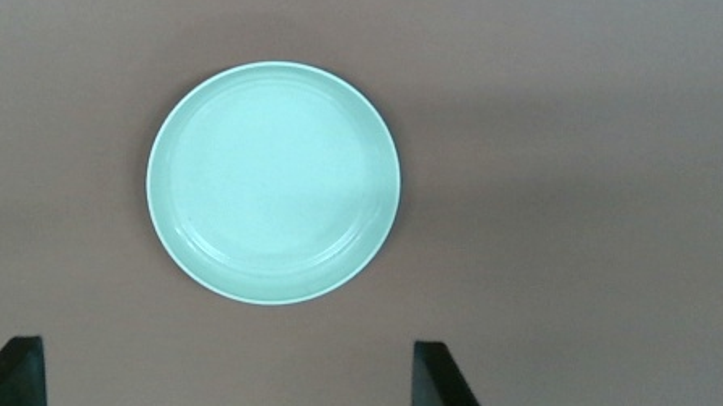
(1) Quick one: lateral offset from the jaws to the blue plate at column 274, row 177 (mm)?
Solution: For the blue plate: 13 millimetres to the right.
(2) How much does the wrist need to advance for the fingertips to be even with the blue plate (mm)?
Solution: About 342 millimetres, forward only.
